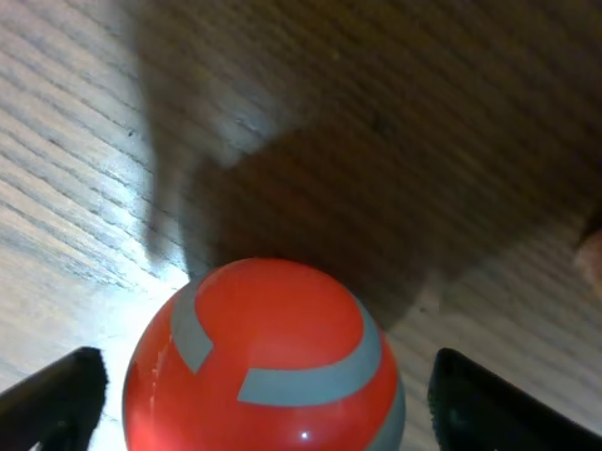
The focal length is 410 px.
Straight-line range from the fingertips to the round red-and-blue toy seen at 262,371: 30 mm.
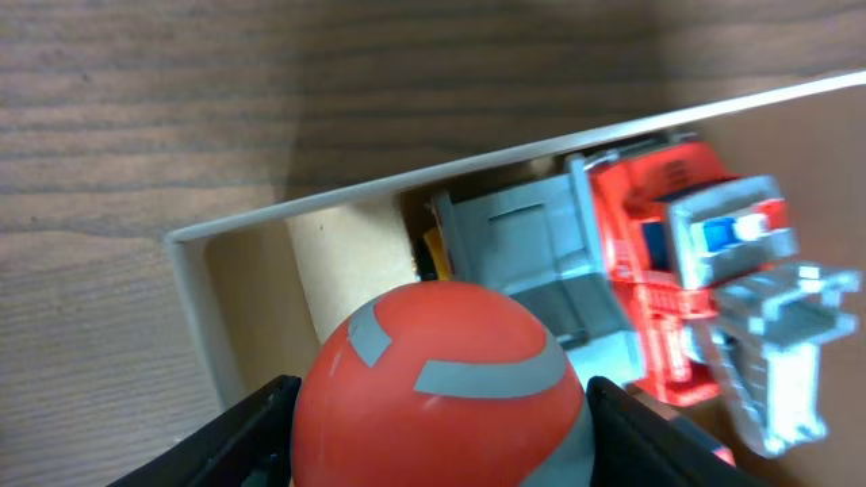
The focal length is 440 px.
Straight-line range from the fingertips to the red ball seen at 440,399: 22 mm.
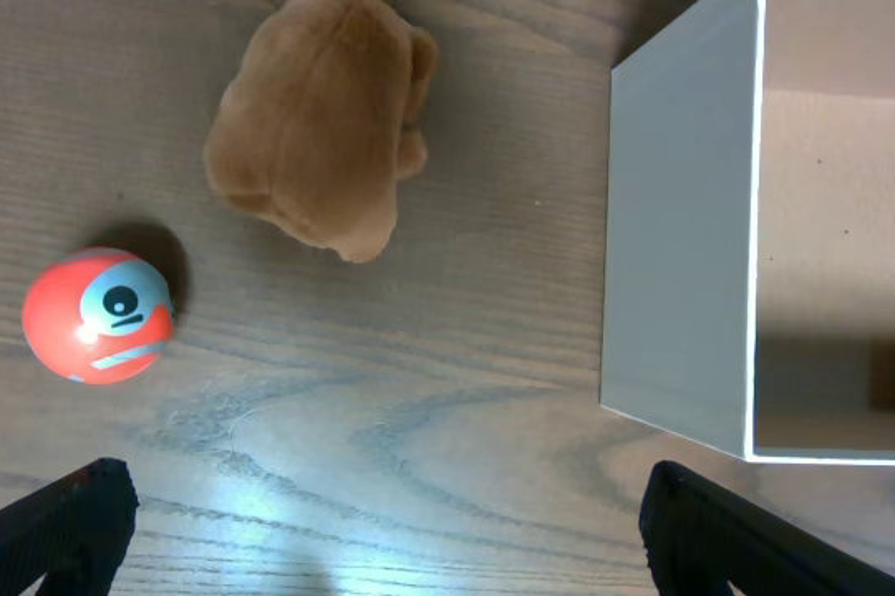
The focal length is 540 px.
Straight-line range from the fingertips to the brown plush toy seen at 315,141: 145 mm.
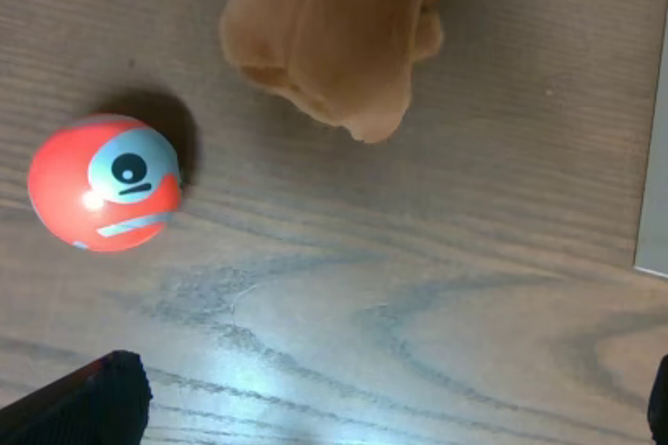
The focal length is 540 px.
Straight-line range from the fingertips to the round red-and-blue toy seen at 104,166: 164 mm.
